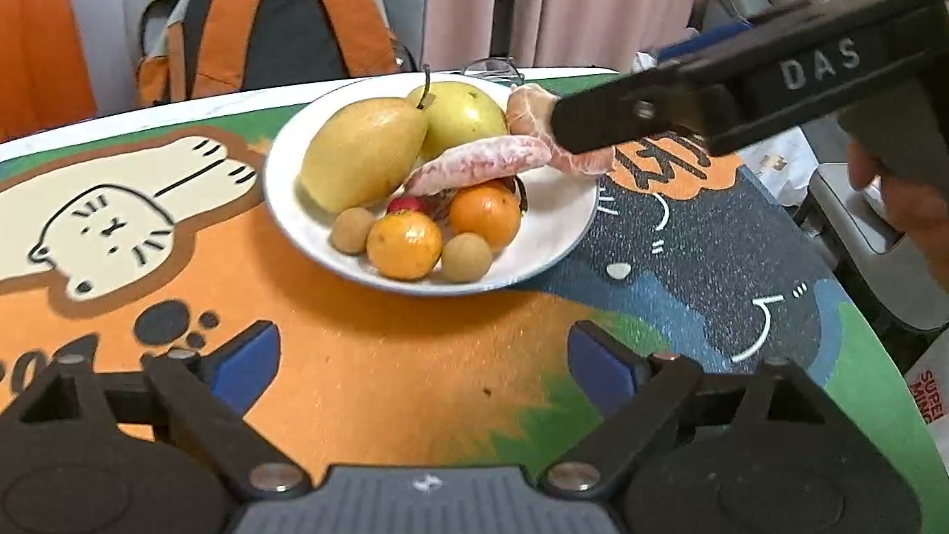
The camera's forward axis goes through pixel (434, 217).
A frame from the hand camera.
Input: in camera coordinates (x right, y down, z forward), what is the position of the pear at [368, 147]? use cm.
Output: [-3.3, -3.5, 29.1]
